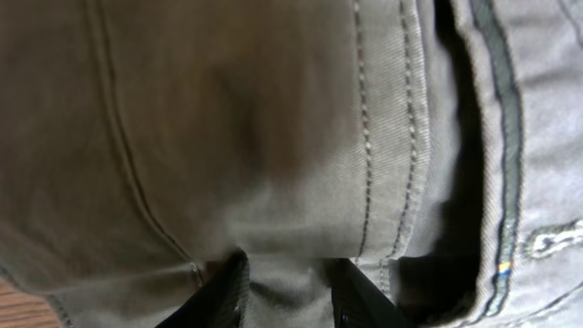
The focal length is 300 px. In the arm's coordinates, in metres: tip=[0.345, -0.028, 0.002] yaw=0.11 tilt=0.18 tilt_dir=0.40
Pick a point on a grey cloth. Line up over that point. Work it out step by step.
Grey cloth: at (302, 131)
Going straight down, the gripper lands at: (289, 268)
Gap right in the picture ≈ 0.002 m
Gap up in the picture ≈ 0.047 m
Picture right, in the arm's axes = (cos(yaw), sin(yaw)) = (cos(0.11), sin(0.11)) = (0.994, 0.110)
Picture up, in the arm's axes = (-sin(yaw), cos(yaw)) = (-0.110, 0.994)
Move = gap right · picture right + gap up · picture up = 0.002 · (0.994, 0.110) + 0.047 · (-0.110, 0.994) = (-0.003, 0.047) m
New position = tip + move = (0.345, -0.028) + (-0.003, 0.047) = (0.342, 0.019) m
Length of the move = √((-0.003)² + 0.047²) = 0.047 m
Lined up already (within 0.02 m)? 0.047 ≥ 0.02, so no
